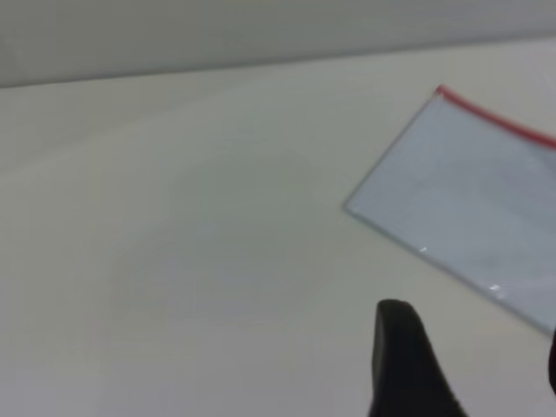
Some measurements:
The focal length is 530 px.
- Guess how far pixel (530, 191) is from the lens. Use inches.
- About 24.6 in from the camera.
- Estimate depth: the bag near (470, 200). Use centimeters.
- Around 61.7 cm.
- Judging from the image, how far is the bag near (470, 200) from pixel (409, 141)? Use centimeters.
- That's roughly 10.4 cm.
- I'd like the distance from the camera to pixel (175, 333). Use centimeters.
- Somewhere near 53.6 cm.
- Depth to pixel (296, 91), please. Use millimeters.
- 703 mm, roughly.
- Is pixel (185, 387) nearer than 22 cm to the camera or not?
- No
